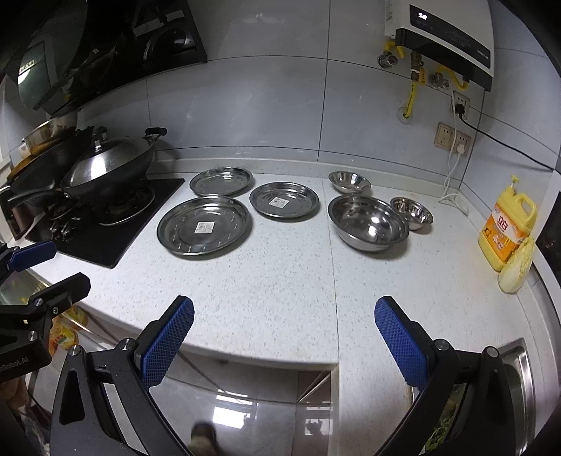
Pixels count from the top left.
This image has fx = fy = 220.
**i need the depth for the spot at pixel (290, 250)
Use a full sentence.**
From where the picture was taken, the spot at pixel (290, 250) is about 414 mm away.

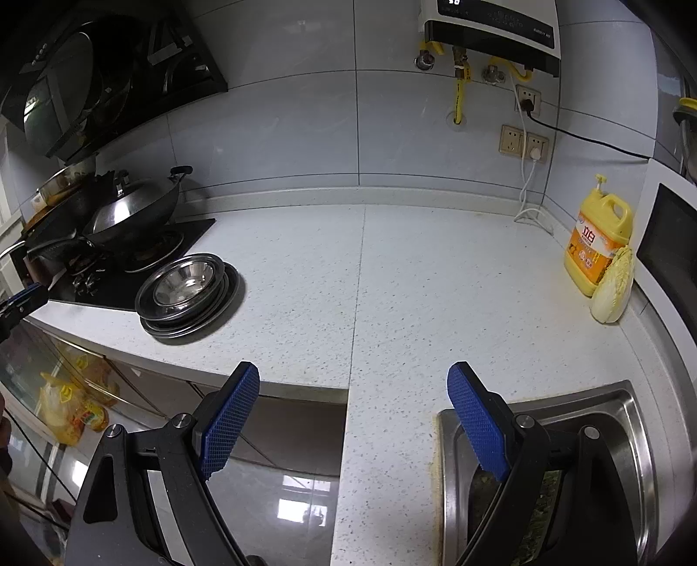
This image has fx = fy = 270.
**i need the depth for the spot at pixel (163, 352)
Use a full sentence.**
From where the picture was taken, the spot at pixel (163, 352) is about 349 mm away.

